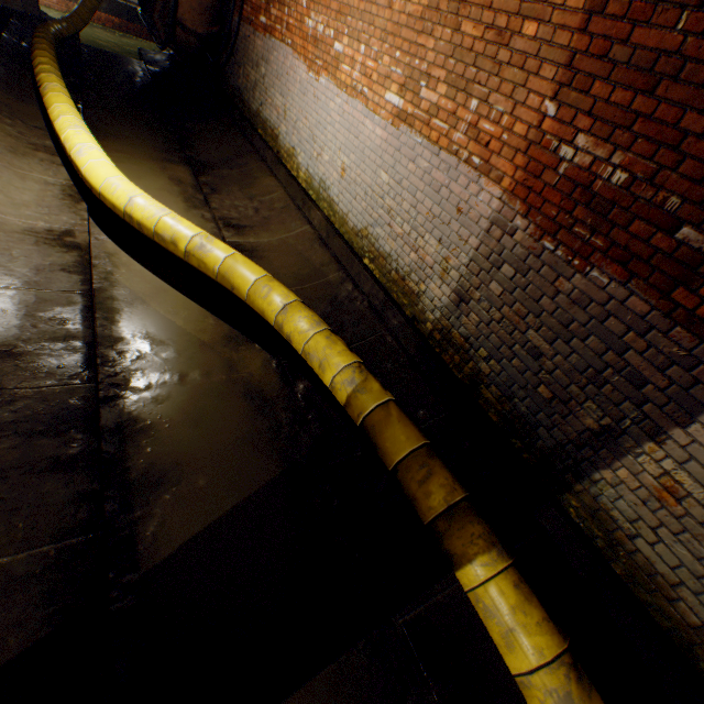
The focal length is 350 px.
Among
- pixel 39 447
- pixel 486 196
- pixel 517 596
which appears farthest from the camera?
pixel 486 196

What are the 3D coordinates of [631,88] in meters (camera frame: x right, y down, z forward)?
(1.72, -1.62, 2.16)

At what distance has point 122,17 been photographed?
1798 cm

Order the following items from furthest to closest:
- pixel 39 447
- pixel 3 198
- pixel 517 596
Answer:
pixel 3 198, pixel 39 447, pixel 517 596

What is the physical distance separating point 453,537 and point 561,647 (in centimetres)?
79

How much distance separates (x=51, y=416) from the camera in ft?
8.65

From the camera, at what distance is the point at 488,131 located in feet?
10.1

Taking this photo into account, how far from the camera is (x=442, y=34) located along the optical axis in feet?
10.8

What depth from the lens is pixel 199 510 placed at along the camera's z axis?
2.64 meters

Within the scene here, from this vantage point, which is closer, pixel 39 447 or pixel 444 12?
pixel 39 447

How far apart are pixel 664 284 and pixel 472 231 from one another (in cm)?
158

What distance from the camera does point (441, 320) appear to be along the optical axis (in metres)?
3.80

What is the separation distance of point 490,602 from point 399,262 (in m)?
3.37

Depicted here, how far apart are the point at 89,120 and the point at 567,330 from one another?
9.16m

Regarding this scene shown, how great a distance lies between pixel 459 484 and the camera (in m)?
2.72

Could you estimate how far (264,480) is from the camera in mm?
2973

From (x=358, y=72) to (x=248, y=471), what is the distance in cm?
495

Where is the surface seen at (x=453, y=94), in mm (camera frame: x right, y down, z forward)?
(960, -2435, 3322)

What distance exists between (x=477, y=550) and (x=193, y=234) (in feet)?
13.3

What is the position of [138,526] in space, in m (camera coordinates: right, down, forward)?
(-1.49, 1.21, 2.45)

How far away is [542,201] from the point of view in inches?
109

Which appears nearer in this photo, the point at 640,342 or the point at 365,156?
the point at 640,342

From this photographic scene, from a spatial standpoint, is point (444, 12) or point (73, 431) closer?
point (73, 431)
